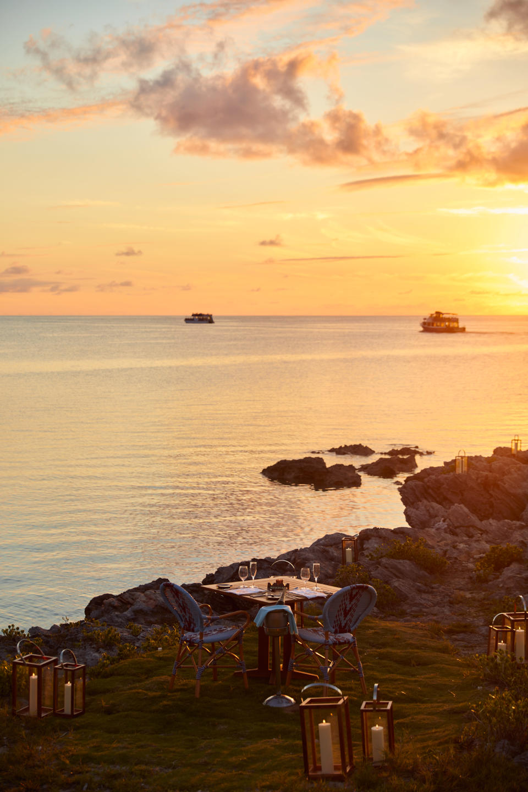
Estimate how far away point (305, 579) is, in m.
10.22
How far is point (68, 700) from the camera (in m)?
8.27
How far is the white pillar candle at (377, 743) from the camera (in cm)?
662.1
